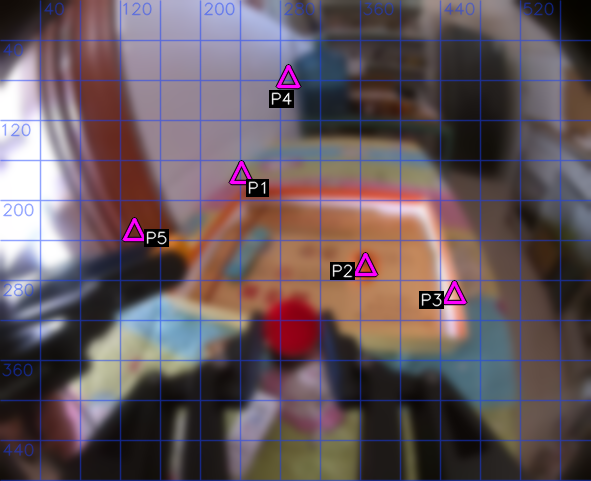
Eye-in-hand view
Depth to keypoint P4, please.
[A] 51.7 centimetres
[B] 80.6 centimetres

B

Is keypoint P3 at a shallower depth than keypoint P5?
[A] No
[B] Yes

B

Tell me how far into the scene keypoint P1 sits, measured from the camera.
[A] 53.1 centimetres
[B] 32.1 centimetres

A

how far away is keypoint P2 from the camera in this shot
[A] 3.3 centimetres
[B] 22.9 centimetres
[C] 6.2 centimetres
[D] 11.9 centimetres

B

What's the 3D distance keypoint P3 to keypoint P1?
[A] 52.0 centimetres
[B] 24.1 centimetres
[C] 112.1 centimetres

A

